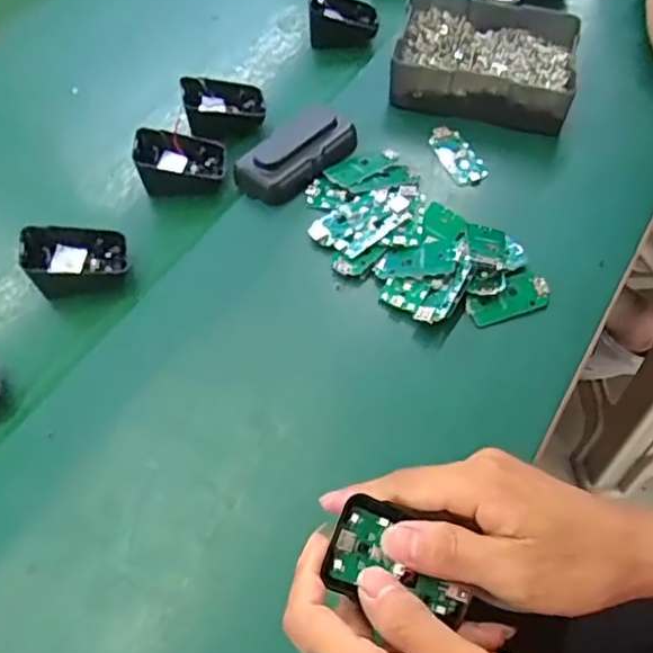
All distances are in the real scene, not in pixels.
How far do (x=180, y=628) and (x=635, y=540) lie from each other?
9.79 inches

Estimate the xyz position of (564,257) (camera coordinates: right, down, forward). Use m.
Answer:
(0.189, -0.054, 0.503)

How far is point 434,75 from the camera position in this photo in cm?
57.1

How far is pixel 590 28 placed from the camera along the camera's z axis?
0.676 metres

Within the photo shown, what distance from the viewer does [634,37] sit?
2.159 ft

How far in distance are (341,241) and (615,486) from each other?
0.837 m

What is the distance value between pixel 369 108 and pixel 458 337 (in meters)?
0.250

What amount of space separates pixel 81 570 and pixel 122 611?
3.4 centimetres

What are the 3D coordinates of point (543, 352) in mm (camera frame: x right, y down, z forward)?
(161, 20, 468)

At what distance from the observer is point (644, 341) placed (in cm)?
97.7

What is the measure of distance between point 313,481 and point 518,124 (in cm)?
37.3

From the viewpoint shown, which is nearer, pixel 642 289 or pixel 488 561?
pixel 488 561

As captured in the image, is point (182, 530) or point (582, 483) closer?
point (182, 530)

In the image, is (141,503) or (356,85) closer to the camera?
(141,503)

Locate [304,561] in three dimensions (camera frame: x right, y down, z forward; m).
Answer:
(-0.009, 0.101, 0.272)

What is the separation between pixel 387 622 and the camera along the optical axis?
25.4 centimetres

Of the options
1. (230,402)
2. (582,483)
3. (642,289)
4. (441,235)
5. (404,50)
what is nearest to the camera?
(230,402)

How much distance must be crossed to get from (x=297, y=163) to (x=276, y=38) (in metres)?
0.208

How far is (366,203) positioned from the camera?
0.519 meters

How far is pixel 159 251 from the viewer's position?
0.531m

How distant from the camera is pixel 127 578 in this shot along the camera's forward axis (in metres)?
0.373

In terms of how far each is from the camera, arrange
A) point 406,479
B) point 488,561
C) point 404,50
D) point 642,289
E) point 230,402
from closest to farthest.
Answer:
point 488,561 → point 406,479 → point 230,402 → point 404,50 → point 642,289

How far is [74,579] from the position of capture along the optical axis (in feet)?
1.219
